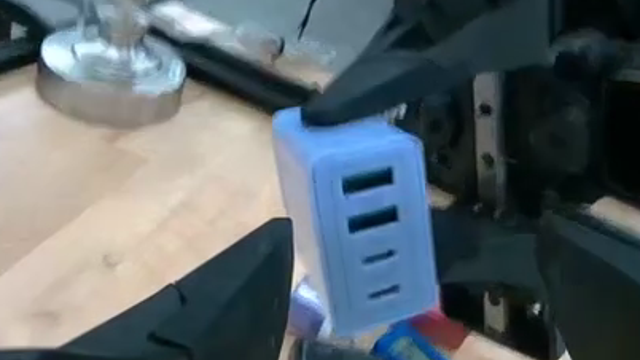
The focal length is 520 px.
What's the depth to the spot at 475,324? I need it in metres. A rough figure will do. Format: JSON
Answer:
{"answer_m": 0.22}
What's the depth to the spot at 23,183? I need it in metres. A rough figure will do. Format: JSON
Answer:
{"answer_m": 0.38}
What's the depth to the spot at 465,113? I need it in metres. A rough figure will do. Format: JSON
Answer:
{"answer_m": 0.19}
What's the depth to the spot at 484,332? I need it in metres. A rough figure will do. Format: JSON
Answer:
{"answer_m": 0.21}
